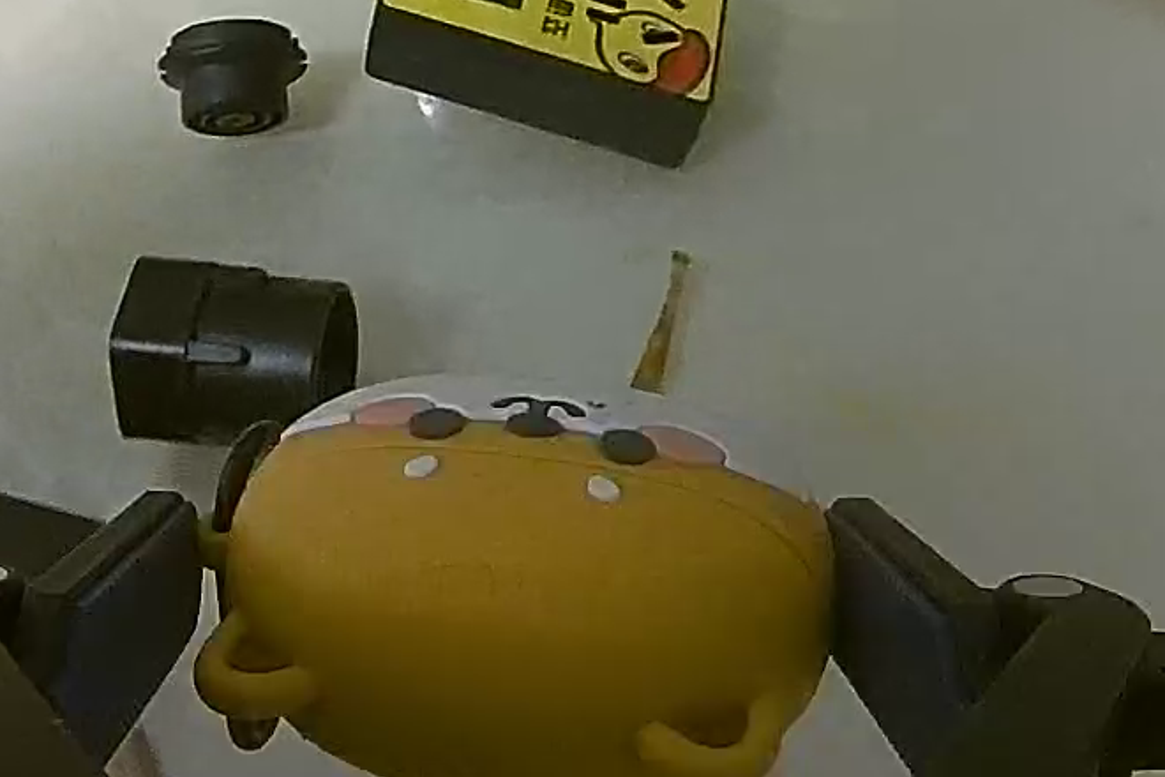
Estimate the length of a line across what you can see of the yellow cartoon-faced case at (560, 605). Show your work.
Real size ≈ 5.7 cm
Edge pixels: (216, 569), (832, 634)
Size in pixels = √((832 - 216)² + (634 - 569)²) = 619 px
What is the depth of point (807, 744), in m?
0.243
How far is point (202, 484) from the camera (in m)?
0.297
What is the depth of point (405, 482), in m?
0.118
